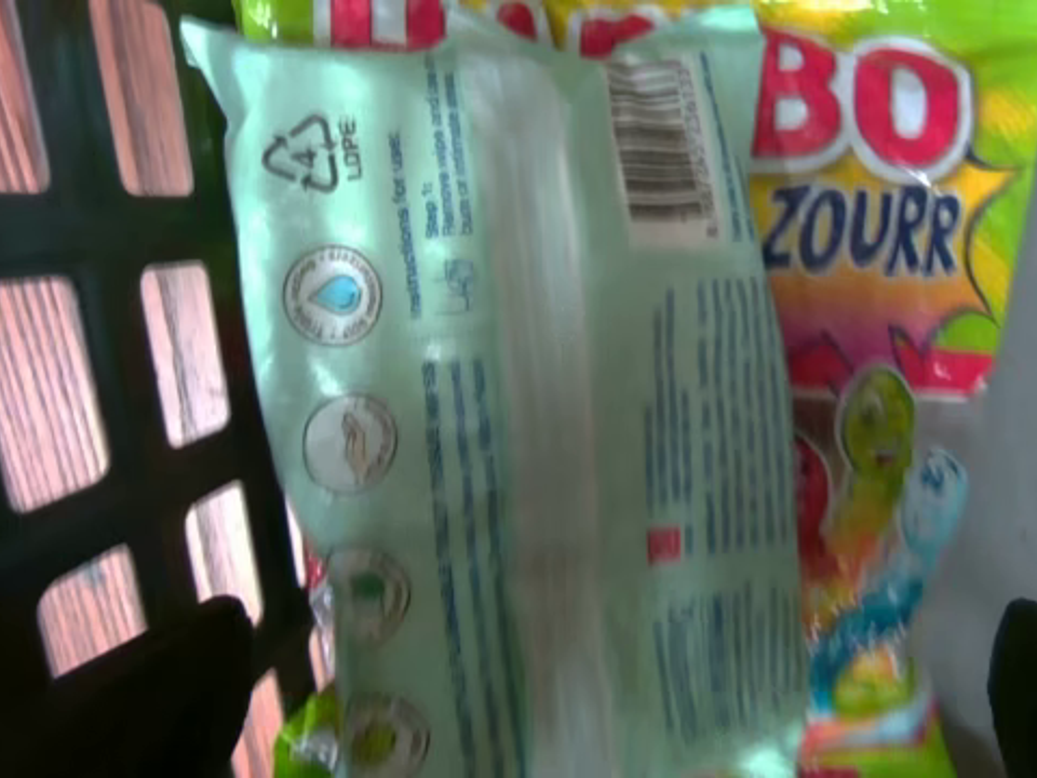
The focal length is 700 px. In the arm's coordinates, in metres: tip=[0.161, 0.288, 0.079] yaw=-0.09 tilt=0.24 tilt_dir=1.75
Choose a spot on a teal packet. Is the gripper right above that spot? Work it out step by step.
Teal packet: pixel (521, 381)
Spot straight below the gripper: (607, 629)
Offset right in the picture ≈ -0.011 m
Offset up in the picture ≈ 0.035 m
Picture right, in the arm's axes = (cos(yaw), sin(yaw)) = (cos(-0.09), sin(-0.09)) = (0.996, -0.090)
Picture up, in the arm's axes = (-sin(yaw), cos(yaw)) = (0.090, 0.996)
Move = offset right × picture right + offset up × picture up = -0.011 × (0.996, -0.090) + 0.035 × (0.090, 0.996) = (-0.008, 0.036) m
Goal = tip + move = (0.161, 0.288) + (-0.008, 0.036) = (0.153, 0.324) m
Distance to move = √((-0.008)² + 0.036²) = 0.037 m
Lined up (within 0.02 m)? 0.037 ≥ 0.02, so no
